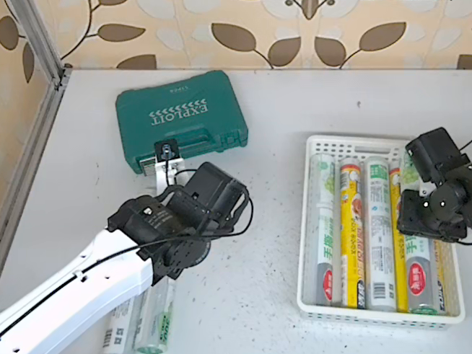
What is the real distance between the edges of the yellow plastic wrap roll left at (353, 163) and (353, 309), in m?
0.275
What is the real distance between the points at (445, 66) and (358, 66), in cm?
20.3
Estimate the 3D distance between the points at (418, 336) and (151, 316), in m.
0.427
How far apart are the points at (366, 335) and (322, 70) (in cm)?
62.1
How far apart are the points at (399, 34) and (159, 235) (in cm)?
82.2
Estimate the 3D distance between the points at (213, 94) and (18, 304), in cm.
71.6
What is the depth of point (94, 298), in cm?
48.1
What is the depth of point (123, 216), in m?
0.554
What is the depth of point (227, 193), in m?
0.621
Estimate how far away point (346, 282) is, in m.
0.877
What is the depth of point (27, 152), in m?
1.150
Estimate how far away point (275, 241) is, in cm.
96.2
